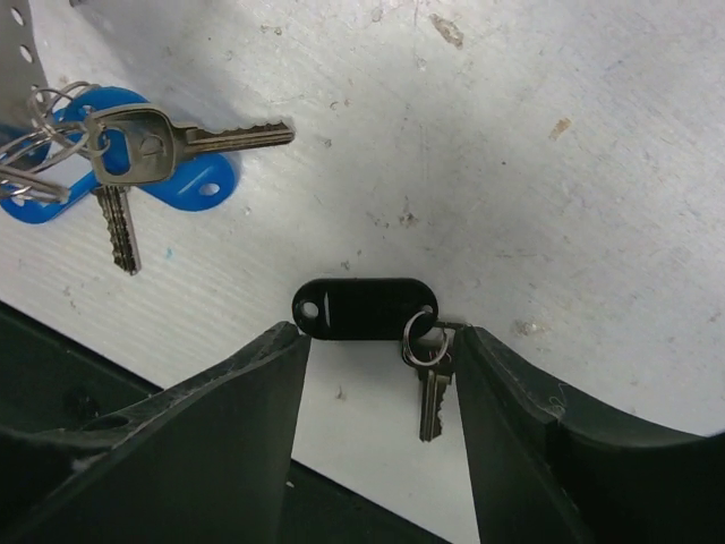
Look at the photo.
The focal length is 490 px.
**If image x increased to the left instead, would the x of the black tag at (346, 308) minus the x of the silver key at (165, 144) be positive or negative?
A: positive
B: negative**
B

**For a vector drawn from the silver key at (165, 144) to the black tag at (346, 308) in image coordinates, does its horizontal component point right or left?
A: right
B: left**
A

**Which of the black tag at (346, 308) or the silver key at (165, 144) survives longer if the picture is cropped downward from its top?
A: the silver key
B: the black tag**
B

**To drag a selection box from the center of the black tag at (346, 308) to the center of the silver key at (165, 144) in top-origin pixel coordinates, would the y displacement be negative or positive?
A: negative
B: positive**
A

